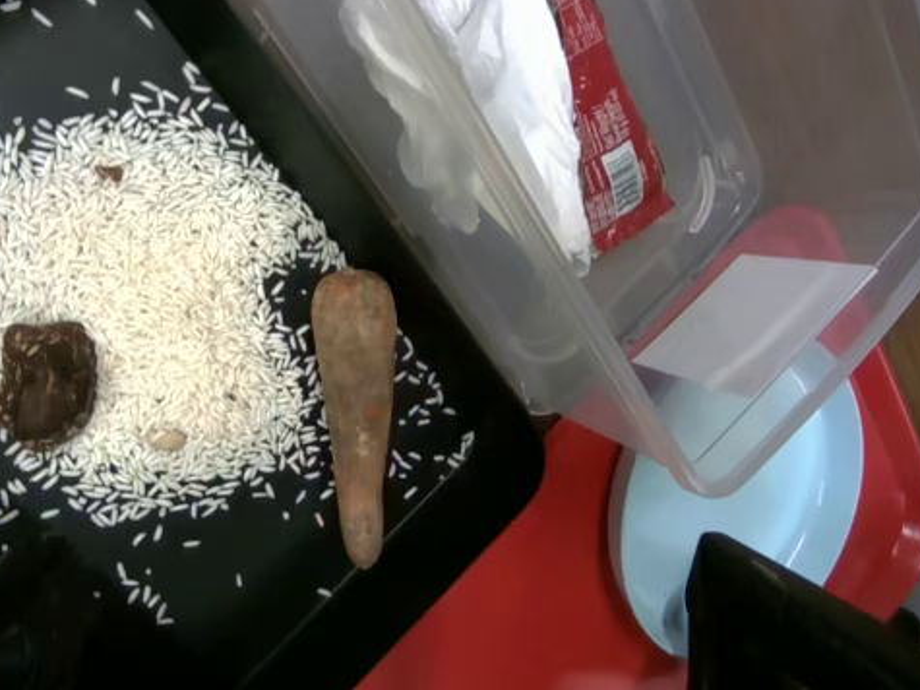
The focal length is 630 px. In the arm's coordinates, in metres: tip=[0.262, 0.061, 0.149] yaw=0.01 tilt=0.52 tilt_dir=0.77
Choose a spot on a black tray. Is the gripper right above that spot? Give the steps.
Black tray: pixel (260, 632)
Spot straight below the gripper: (228, 388)
Offset right in the picture ≈ 0.012 m
Offset up in the picture ≈ -0.104 m
Picture right, in the arm's axes = (cos(yaw), sin(yaw)) = (cos(0.01), sin(0.01)) = (1.000, 0.010)
Picture up, in the arm's axes = (-sin(yaw), cos(yaw)) = (-0.010, 1.000)
Move = offset right * picture right + offset up * picture up = 0.012 * (1.000, 0.010) + (-0.104) * (-0.010, 1.000) = (0.013, -0.104) m
Target = tip + move = (0.262, 0.061) + (0.013, -0.104) = (0.275, -0.043) m
Distance to move = sqrt(0.013^2 + (-0.104)^2) = 0.105 m
Lined up (within 0.02 m)? 0.105 >= 0.02, so no
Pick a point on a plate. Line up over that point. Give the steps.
Plate: pixel (789, 512)
Spot straight below the gripper: (228, 388)
Offset right in the picture ≈ 0.332 m
Offset up in the picture ≈ -0.096 m
Picture right, in the arm's axes = (cos(yaw), sin(yaw)) = (cos(0.01), sin(0.01)) = (1.000, 0.010)
Picture up, in the arm's axes = (-sin(yaw), cos(yaw)) = (-0.010, 1.000)
Move = offset right * picture right + offset up * picture up = 0.332 * (1.000, 0.010) + (-0.096) * (-0.010, 1.000) = (0.333, -0.093) m
Target = tip + move = (0.262, 0.061) + (0.333, -0.093) = (0.595, -0.032) m
Distance to move = sqrt(0.333^2 + (-0.093)^2) = 0.346 m
Lined up already (within 0.02 m)? 0.346 >= 0.02, so no
